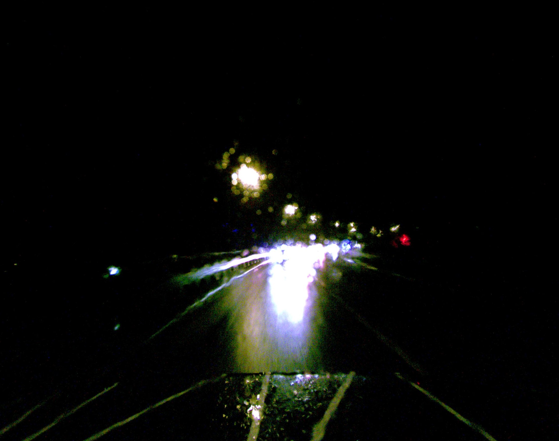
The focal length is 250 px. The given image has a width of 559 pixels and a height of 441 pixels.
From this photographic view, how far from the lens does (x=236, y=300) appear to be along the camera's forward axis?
24.6 ft

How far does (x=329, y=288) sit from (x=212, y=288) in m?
4.36

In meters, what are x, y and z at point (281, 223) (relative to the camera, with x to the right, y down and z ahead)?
(0.40, 0.68, 52.00)

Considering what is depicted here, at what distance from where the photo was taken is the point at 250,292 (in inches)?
343

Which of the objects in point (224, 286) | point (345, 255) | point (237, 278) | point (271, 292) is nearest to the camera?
point (271, 292)

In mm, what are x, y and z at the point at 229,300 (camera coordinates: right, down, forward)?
(-1521, 2439, 7455)

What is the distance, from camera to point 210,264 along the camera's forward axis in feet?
60.9

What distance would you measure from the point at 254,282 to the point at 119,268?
213 inches

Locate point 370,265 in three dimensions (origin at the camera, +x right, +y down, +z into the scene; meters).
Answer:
(6.12, 3.04, 16.94)

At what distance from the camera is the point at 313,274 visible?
13550mm

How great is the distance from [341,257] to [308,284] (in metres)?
20.8

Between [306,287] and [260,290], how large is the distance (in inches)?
70.9

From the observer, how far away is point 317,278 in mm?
11842

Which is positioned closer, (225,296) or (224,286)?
(225,296)

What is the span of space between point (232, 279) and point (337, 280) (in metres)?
4.91

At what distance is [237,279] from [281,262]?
9.81 m

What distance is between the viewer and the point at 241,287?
9.56 m

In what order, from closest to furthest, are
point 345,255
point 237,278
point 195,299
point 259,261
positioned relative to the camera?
point 195,299 < point 237,278 < point 259,261 < point 345,255

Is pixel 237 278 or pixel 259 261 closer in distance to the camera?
pixel 237 278

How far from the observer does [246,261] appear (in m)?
17.2

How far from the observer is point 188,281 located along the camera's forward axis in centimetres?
735

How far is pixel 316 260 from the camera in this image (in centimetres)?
2372

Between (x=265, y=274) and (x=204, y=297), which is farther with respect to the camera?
(x=265, y=274)
